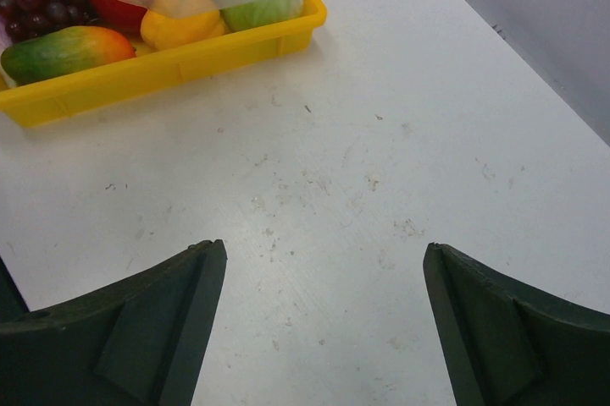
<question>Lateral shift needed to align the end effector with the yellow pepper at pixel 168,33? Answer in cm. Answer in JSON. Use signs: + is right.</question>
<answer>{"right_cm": -17.2}</answer>
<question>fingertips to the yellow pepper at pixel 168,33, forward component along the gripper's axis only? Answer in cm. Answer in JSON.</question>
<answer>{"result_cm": 31.1}</answer>
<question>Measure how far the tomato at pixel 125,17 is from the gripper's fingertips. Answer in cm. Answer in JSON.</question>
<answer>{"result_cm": 40.9}</answer>
